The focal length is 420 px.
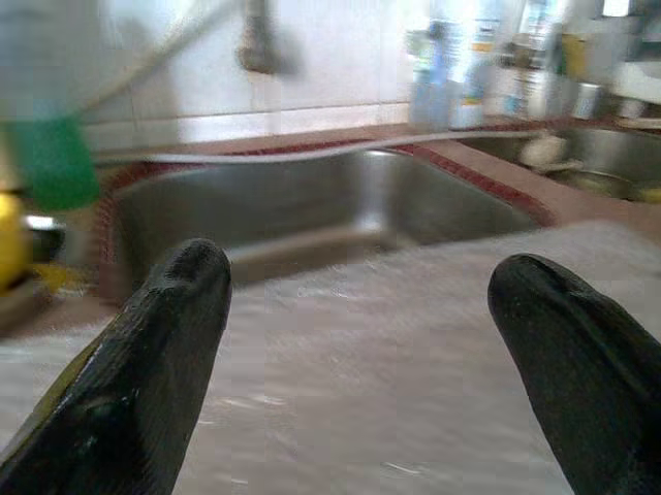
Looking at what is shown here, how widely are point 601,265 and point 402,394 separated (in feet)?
0.632

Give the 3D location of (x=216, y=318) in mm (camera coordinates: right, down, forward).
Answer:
(-26, 16, 91)

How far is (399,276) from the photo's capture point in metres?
0.268

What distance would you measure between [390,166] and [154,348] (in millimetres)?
573

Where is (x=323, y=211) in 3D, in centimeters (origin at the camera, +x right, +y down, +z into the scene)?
(-1.7, -5.3, 63.4)

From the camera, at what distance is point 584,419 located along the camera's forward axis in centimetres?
7.0

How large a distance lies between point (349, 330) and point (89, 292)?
18.8cm

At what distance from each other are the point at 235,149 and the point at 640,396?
573mm

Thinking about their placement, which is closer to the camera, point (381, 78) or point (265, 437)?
point (265, 437)

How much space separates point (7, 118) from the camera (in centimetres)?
35.2

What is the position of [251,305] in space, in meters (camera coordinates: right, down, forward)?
(-0.048, 0.034, 0.243)

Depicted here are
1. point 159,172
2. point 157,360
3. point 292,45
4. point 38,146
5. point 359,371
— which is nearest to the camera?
point 157,360

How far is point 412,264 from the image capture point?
0.281m

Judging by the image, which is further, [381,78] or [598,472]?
[381,78]

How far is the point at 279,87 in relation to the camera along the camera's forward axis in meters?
0.613

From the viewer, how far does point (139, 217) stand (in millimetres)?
488

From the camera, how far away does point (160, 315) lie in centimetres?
7.0

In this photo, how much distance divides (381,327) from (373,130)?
507 mm

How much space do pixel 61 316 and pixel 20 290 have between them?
0.027m

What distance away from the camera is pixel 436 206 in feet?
1.847

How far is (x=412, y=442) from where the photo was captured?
0.557 ft

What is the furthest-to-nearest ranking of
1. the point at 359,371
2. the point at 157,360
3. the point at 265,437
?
the point at 359,371, the point at 265,437, the point at 157,360

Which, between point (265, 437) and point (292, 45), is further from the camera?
point (292, 45)
